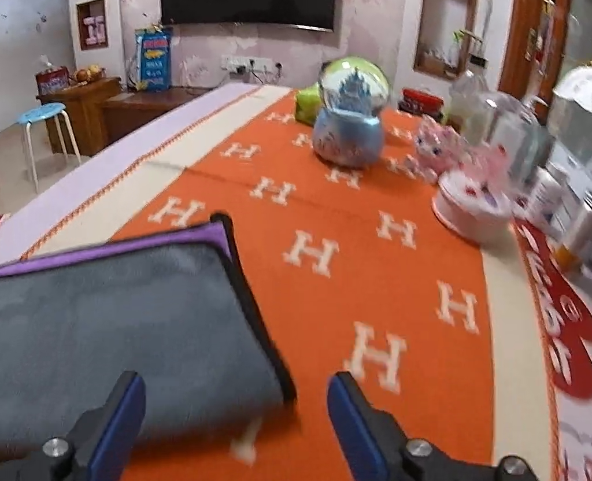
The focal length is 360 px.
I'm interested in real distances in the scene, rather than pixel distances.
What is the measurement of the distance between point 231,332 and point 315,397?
0.236ft

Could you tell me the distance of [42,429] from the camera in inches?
5.83

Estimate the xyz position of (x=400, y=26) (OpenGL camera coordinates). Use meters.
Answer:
(0.623, 1.189, -1.646)

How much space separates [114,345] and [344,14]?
2.066 m

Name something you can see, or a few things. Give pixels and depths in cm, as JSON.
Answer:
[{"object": "towel", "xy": [84, 337], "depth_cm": 21.1}, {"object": "snow globe", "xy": [350, 118], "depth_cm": 45.5}]

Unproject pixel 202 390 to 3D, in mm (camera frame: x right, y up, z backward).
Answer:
(-53, -87, -187)

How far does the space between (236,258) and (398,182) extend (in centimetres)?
27.8

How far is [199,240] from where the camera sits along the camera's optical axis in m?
0.308

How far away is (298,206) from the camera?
15.54 inches

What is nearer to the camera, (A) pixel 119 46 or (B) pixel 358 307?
(B) pixel 358 307

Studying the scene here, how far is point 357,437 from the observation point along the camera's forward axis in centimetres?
8.4

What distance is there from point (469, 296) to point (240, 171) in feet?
1.012

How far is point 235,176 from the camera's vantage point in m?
0.435

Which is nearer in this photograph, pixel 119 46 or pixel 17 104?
pixel 119 46

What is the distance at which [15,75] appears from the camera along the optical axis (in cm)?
238.0

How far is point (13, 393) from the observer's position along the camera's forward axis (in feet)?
0.527

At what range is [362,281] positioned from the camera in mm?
313

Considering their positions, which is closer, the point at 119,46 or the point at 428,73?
the point at 428,73
